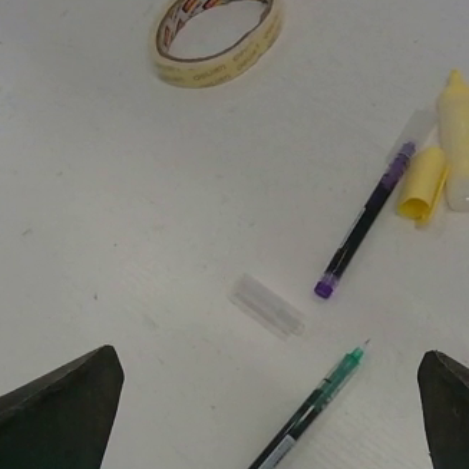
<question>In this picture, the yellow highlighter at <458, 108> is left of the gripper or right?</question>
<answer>right</answer>
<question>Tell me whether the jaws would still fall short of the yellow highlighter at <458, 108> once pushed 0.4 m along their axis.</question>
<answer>no</answer>
